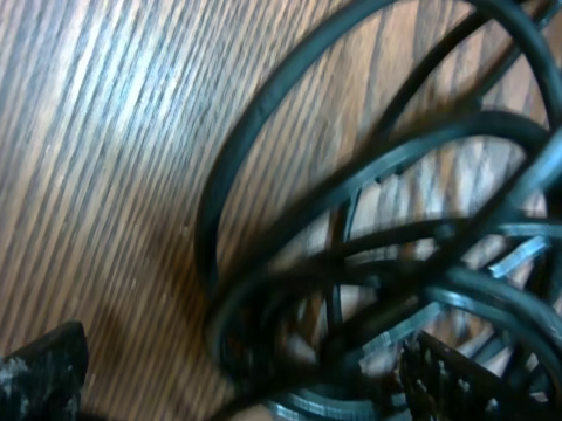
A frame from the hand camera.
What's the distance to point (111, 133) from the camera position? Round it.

From where the picture was taken, point (111, 133) is about 11 centimetres away.

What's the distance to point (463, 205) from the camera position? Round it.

From where the picture was taken, point (463, 205) is about 13 centimetres away.

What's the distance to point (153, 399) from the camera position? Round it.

From where the picture was taken, point (153, 399) is about 12 centimetres away.

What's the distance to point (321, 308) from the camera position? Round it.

From where the picture was taken, point (321, 308) is about 12 centimetres away.

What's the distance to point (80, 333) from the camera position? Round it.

From where the picture was taken, point (80, 333) is about 9 centimetres away.

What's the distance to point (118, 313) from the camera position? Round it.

From where the picture was taken, point (118, 313) is about 11 centimetres away.

